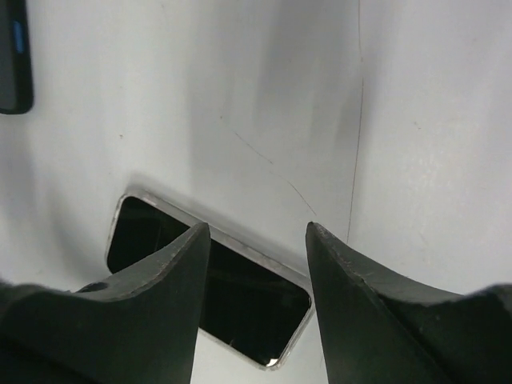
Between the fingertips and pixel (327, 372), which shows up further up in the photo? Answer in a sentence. In the photo, the fingertips appear further up.
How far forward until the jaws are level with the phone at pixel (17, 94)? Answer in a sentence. The gripper's remaining advance to be level with the phone at pixel (17, 94) is 123 millimetres.
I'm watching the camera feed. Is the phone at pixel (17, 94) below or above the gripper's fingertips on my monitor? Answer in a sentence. The phone at pixel (17, 94) appears above the gripper's fingertips in the camera image.
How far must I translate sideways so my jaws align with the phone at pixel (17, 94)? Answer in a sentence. To be in line with the phone at pixel (17, 94), the fingertips should slide 180 millimetres to the left.
